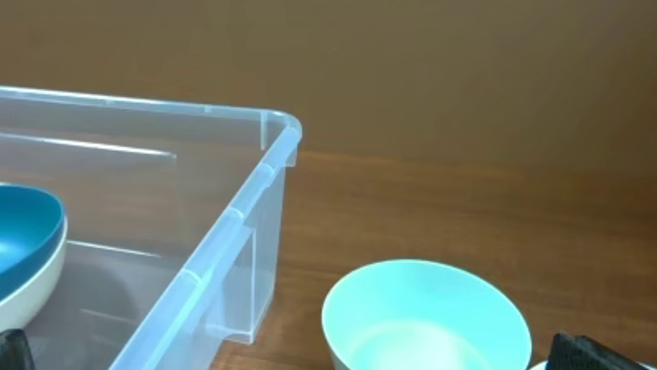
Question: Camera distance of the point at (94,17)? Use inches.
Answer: 23.4 in

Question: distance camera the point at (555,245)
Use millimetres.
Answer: 484 mm

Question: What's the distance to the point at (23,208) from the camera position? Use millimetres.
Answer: 399 mm

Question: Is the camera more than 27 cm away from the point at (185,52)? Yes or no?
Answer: Yes

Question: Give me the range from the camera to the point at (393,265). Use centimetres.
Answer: 36.2 cm

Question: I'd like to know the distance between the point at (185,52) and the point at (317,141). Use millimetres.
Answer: 184 mm

